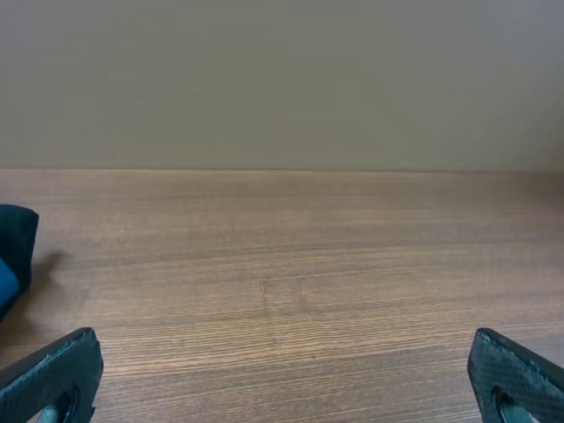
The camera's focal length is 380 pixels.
Under 800 millimeters from the camera, the spot at pixel (369, 371)?

Yes

Between the spot at pixel (153, 228) and the spot at pixel (470, 19), which is further from where the shot was taken?

spot at pixel (470, 19)

Please compare the spot at pixel (75, 253) and the spot at pixel (78, 99) and say which is nearer to the camera.

spot at pixel (75, 253)

How far into the scene is the spot at pixel (139, 88), counting from the camera, in mm? Number only.

529

